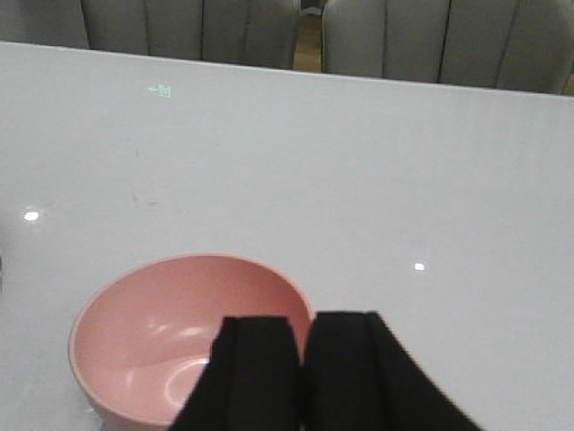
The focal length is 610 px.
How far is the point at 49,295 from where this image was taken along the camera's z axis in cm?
45.9

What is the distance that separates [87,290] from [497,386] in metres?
0.296

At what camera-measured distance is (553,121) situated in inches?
29.18

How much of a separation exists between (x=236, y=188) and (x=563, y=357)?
0.323 m

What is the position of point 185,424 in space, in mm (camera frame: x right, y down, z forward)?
(-14, 28, 85)

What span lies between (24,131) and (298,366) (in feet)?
2.251

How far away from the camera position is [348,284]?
473mm

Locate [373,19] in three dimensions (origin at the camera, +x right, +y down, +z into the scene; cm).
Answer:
(17.4, -39.3, 121.3)

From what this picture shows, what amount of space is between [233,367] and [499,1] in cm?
125.1

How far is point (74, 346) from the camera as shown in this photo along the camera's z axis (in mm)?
343

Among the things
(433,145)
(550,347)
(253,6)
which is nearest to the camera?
(550,347)

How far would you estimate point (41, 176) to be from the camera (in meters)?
0.615

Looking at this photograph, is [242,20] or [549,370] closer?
[549,370]

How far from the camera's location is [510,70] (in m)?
1.204

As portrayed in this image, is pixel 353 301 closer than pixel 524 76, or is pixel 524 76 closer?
pixel 353 301

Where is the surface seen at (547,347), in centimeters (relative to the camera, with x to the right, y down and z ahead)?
(17.7, 9.0, 41.9)

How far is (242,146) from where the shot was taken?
678 millimetres

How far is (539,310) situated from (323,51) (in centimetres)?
86.3

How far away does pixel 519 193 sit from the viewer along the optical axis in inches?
23.49

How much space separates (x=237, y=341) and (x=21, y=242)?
46.3 centimetres

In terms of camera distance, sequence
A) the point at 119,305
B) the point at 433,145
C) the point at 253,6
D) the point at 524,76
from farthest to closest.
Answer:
the point at 253,6, the point at 524,76, the point at 433,145, the point at 119,305

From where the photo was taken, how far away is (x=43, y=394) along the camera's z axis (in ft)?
1.251

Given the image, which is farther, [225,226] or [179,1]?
[179,1]
